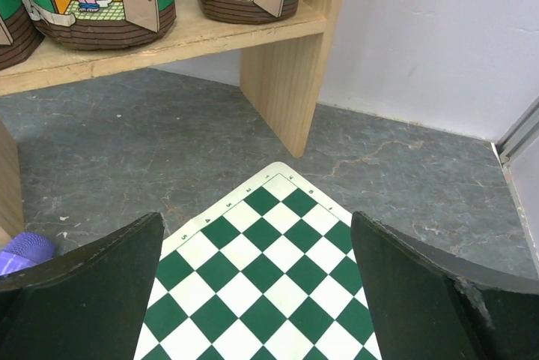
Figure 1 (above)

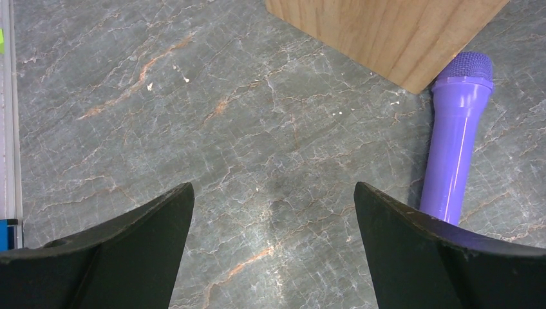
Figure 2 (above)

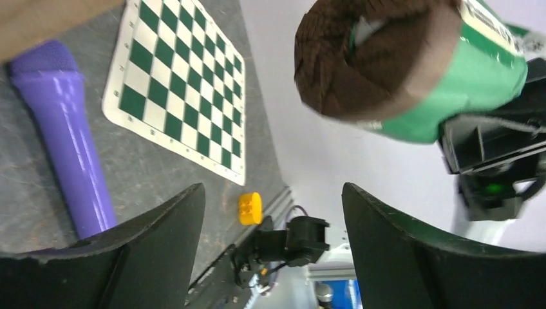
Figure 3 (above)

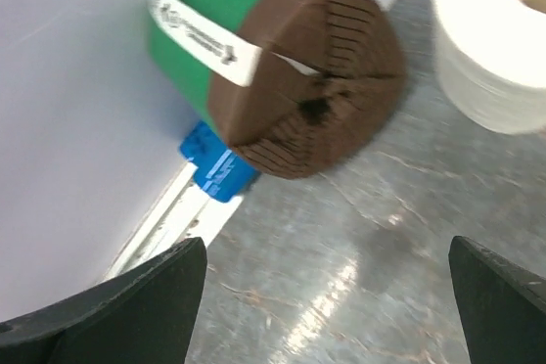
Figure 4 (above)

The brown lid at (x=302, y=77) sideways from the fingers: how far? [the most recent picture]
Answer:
Maybe 1.2 cm to the left.
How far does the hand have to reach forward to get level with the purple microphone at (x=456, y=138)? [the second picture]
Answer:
Around 8.8 cm forward.
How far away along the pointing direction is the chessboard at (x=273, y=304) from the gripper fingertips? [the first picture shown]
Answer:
3.9 cm or so.
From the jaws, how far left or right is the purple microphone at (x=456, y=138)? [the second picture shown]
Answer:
16.3 cm to the right to line up with the purple microphone at (x=456, y=138).
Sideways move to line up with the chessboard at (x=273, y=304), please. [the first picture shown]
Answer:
Around 1.6 cm to the right.
